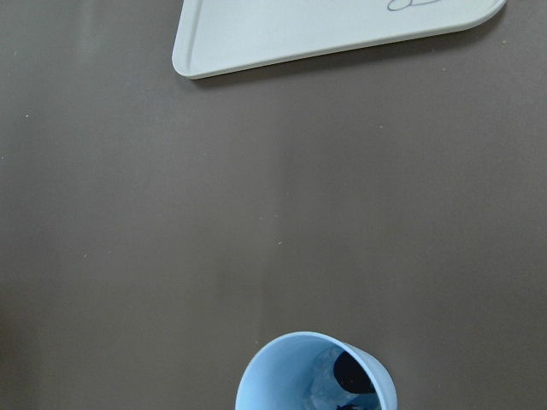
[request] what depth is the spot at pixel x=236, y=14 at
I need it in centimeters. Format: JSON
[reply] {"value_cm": 40.4}
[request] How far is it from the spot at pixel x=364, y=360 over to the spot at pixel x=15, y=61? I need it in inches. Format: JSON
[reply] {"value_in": 25.7}
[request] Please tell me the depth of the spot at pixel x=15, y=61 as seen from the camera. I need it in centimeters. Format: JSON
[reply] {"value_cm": 58.8}
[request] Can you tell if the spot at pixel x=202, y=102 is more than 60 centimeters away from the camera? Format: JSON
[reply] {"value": false}
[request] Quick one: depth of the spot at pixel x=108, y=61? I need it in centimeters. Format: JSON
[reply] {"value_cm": 48.2}
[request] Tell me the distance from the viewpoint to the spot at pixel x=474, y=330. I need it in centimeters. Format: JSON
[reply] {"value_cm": 23.6}
